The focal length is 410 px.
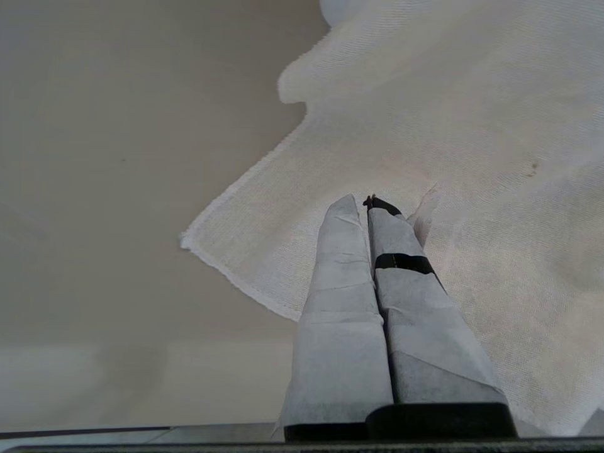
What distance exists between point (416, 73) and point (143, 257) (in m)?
0.171

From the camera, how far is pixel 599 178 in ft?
0.552

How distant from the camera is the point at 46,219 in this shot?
23.8 centimetres

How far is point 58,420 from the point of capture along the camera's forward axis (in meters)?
0.230

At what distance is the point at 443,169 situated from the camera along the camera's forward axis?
195 mm

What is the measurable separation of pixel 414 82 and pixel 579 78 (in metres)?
0.067

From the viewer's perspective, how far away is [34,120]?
0.242 meters

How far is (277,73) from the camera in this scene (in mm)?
226

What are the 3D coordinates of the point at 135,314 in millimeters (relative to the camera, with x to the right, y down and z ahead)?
(-90, 48, 228)

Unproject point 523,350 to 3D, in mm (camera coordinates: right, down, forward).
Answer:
(103, 58, 179)

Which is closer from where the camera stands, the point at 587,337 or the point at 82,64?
the point at 587,337

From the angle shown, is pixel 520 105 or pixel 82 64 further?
pixel 82 64

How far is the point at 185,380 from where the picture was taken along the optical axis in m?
0.222

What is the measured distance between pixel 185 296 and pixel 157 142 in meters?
0.087

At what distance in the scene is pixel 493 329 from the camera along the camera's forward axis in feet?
0.612

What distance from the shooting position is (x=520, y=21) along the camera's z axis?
0.139 metres

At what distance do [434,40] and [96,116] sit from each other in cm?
18.7

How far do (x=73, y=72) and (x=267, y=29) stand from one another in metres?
0.114

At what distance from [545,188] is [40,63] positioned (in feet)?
0.922

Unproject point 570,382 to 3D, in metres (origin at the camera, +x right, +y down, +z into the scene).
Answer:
(0.118, 0.068, 0.167)
